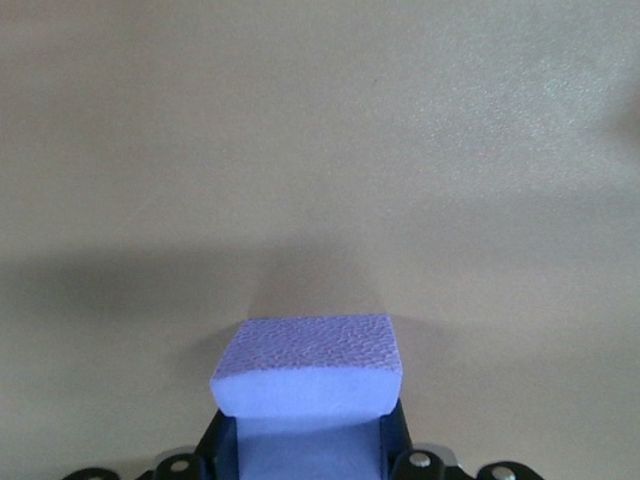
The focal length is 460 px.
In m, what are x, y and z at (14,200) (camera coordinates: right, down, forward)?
(-0.128, -0.016, 0.199)

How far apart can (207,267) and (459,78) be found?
0.421ft

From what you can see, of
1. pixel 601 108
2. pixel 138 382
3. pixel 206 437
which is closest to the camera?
pixel 206 437

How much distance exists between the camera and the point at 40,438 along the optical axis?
210mm

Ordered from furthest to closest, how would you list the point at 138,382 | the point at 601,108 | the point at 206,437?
the point at 138,382 → the point at 601,108 → the point at 206,437

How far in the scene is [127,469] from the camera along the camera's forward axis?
209 mm

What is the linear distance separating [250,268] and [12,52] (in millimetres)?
129

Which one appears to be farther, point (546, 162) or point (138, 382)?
point (138, 382)

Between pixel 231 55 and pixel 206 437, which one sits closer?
pixel 206 437

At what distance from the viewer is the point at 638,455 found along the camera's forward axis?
0.630 ft

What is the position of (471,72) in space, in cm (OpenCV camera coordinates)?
(6.0, -6.6, 18.1)

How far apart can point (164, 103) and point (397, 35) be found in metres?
0.10

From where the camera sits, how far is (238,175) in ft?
0.63

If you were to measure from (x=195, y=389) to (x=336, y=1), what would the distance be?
17.1 cm

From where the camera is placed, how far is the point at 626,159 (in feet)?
0.59

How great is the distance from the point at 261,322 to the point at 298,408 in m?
0.06

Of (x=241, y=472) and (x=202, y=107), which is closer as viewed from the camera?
(x=241, y=472)

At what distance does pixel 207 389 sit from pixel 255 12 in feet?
0.52

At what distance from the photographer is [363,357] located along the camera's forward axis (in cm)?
14.7

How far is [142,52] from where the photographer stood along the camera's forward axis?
0.19m

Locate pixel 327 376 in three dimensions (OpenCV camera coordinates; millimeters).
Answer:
(2, 41, 138)

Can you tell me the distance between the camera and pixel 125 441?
0.21 meters

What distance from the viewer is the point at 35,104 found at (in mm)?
195
